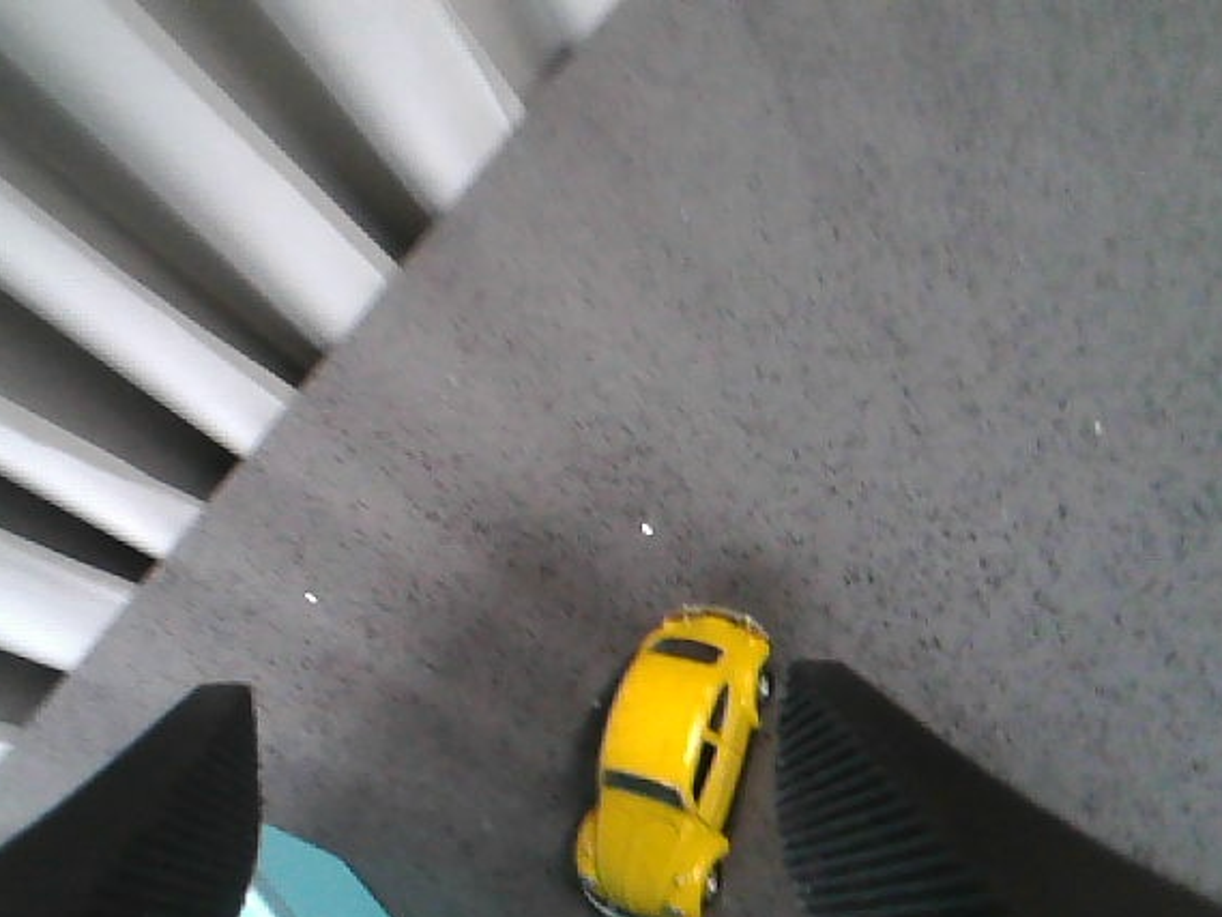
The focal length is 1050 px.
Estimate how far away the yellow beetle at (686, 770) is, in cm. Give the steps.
True span ≈ 5.0 cm
Edges: (602, 748), (737, 784)
Span in the image = √((737 − 602)² + (784 − 748)²) = 140 px
Depth = focal length × true span / span in the image = 1050 × 5.0 / 140 = 37.5 cm
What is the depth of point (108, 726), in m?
0.563
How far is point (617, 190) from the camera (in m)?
0.572
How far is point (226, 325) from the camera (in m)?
0.573
